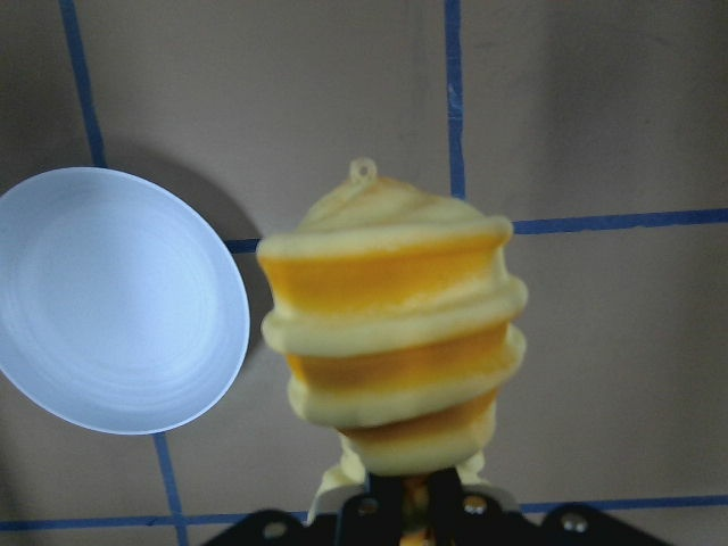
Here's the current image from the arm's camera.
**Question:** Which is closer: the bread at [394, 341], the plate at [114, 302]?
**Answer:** The bread.

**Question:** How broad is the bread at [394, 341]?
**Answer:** 0.055 metres.

